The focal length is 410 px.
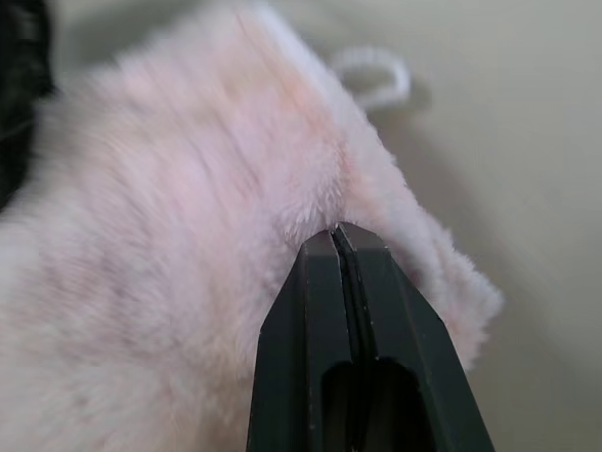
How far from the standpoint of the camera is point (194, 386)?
7.7cm

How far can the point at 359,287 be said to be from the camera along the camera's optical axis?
0.07 metres

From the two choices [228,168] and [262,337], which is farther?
[228,168]

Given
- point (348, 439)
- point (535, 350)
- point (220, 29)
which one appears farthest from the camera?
point (220, 29)

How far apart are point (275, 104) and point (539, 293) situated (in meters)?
0.08

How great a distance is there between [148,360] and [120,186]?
0.04 metres

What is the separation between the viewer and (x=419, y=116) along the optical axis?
5.30 inches

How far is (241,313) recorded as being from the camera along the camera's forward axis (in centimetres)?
8.3

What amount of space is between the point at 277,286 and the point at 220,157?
0.125 ft

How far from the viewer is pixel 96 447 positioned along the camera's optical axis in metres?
0.07

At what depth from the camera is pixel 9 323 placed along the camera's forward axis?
3.35 inches

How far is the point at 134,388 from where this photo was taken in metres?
0.08

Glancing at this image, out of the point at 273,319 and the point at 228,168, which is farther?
the point at 228,168

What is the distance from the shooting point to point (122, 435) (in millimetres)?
74

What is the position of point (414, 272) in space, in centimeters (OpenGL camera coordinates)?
(2.5, -1.0, -8.9)

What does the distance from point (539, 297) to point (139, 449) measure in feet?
0.30

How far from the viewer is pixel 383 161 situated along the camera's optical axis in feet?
0.33

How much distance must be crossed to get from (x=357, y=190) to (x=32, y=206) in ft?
0.25

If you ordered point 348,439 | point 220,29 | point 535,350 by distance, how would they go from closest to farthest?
point 348,439
point 535,350
point 220,29

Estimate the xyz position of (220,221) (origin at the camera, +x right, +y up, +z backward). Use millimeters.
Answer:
(-19, 1, -94)

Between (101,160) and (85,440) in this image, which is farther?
(101,160)

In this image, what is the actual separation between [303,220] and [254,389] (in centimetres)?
4.2

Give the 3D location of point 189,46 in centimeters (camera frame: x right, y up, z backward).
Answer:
(-3.5, 5.6, -12.4)
